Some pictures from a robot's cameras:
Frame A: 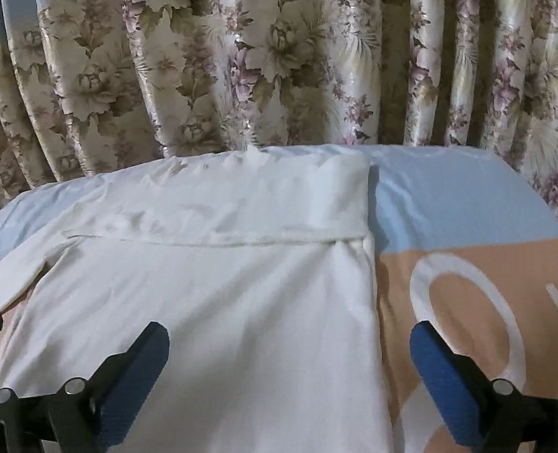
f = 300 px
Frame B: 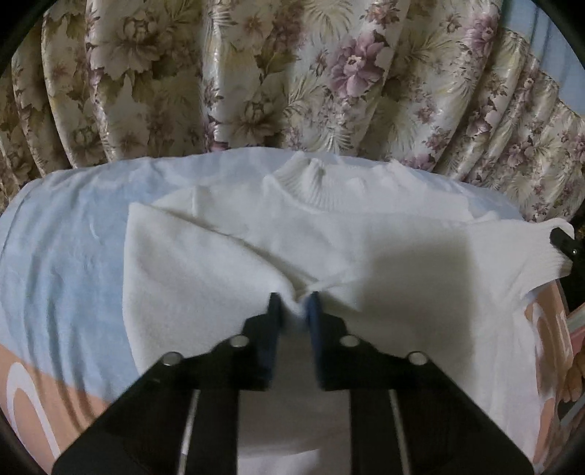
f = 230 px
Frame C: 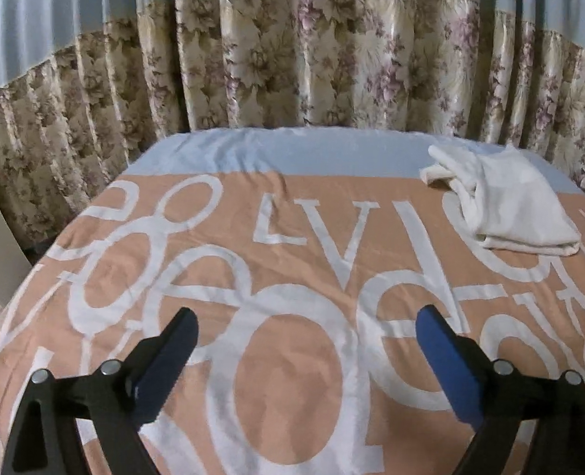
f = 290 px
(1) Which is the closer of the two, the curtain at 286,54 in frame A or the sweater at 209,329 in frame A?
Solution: The nearer one is the sweater.
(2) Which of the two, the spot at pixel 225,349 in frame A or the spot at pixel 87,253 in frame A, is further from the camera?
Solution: The spot at pixel 87,253 in frame A is deeper.
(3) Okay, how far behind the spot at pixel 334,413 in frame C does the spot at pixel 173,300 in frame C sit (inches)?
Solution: The gap is 3.4 inches.
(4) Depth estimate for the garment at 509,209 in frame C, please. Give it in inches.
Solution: Its depth is about 11.6 inches.
